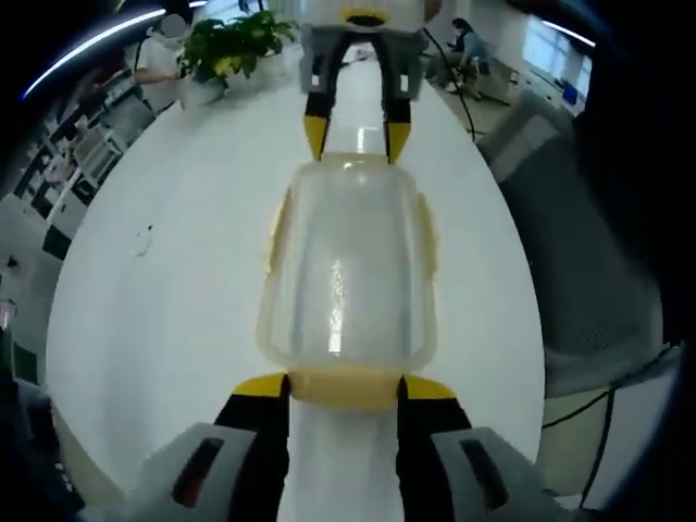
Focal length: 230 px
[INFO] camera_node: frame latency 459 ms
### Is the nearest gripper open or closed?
Its jaws are partly open, with their yellow tips on either side of the container's end.

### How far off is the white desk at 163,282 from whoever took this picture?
~9.8 inches.

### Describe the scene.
Two grippers with yellow-tipped black fingers are at opposite ends of a translucent container over a white table. A leafy potted plant stands toward the far end, and a grey chair is on the right. People and office furniture are visible in the background.

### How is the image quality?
It is a slightly soft wide-angle image with strong fisheye distortion and dark corners.

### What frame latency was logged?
459 ms

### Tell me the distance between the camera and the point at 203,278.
~9.7 inches.

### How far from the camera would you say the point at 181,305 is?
~9.2 inches.

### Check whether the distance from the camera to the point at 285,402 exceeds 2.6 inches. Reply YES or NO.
YES.

